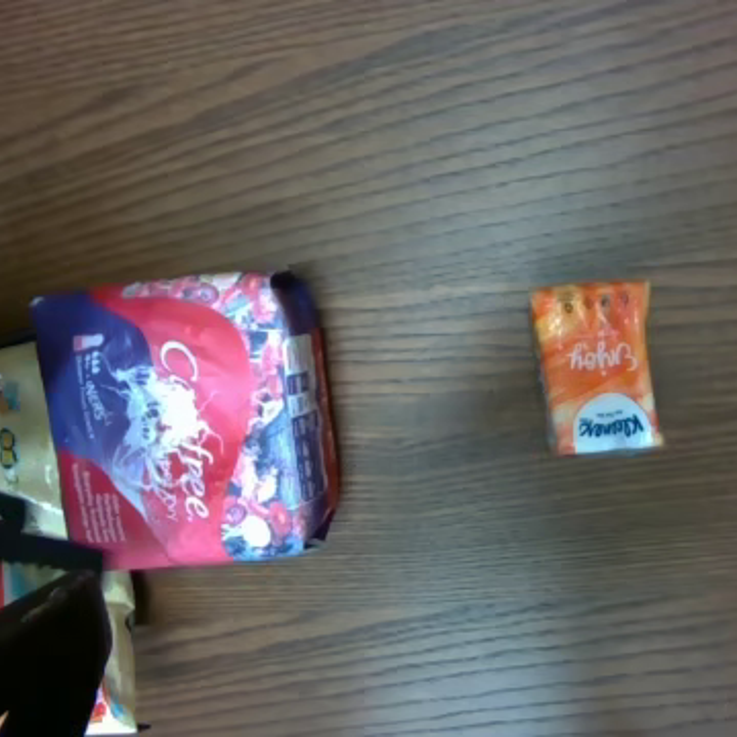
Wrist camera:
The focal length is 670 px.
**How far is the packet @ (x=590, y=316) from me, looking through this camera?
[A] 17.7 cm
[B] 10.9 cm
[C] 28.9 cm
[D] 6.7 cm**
[C]

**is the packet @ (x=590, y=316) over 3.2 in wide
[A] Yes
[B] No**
[B]

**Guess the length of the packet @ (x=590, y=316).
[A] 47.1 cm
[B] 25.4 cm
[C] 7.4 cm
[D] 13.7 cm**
[C]

